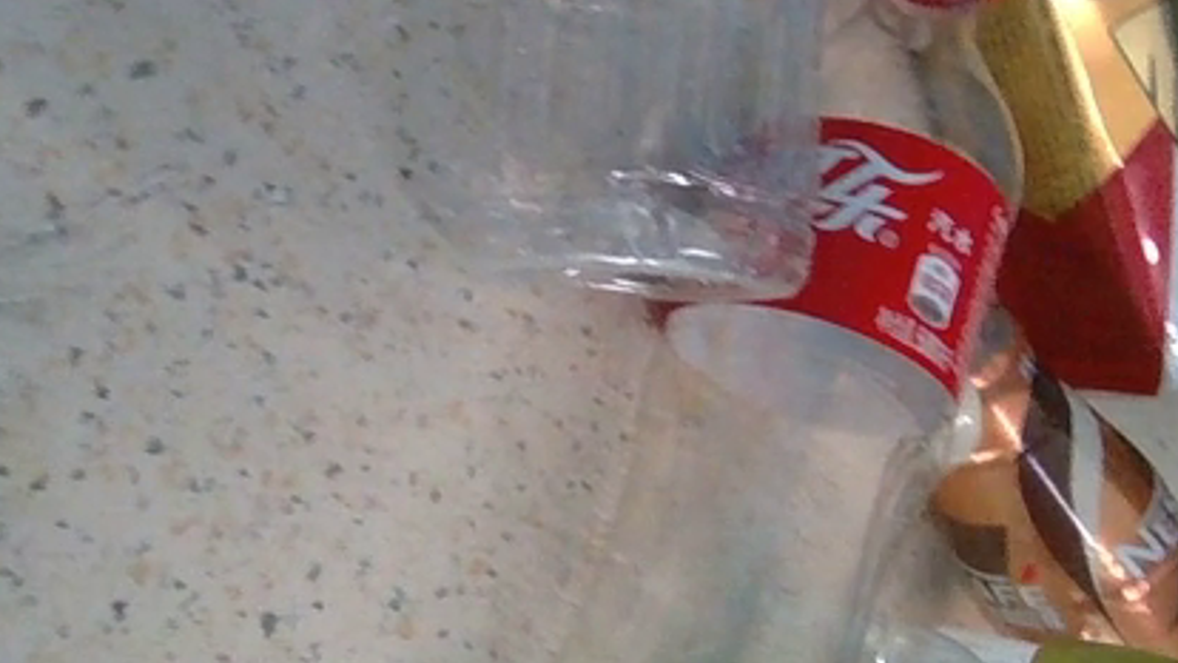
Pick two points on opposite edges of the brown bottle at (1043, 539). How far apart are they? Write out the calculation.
Physical span ≈ 5.6 cm
Endpoints: (974, 586), (1151, 468)
Span in the image = √((1151 − 974)² + (586 − 468)²) = 213 px
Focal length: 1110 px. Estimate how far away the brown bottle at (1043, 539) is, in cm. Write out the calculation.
Distance = focal length × physical span ÷ span in the image = 1110 × 5.6 ÷ 213 = 29.2 cm
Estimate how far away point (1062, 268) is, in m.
0.306
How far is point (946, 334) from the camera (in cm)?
21.4
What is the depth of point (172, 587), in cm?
18.1
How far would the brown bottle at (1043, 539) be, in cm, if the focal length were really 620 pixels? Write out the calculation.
Distance = focal length × physical span ÷ span in the image = 620 × 5.6 ÷ 213 = 16.3 cm
